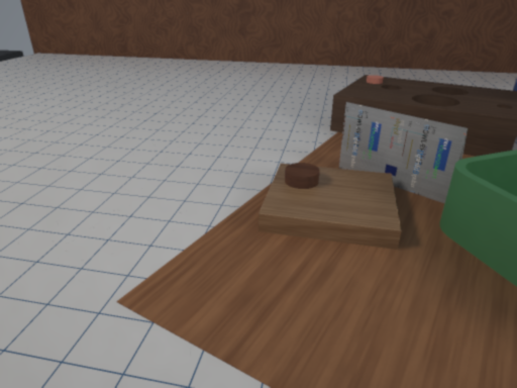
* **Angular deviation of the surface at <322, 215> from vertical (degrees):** 89
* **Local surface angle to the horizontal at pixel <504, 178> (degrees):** 90
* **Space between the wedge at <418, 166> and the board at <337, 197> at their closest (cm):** 0.9
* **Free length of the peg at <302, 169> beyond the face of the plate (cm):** 1.0
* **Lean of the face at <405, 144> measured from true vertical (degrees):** 0
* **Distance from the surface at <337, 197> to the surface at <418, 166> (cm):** 8.1
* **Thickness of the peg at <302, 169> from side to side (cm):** 2.7
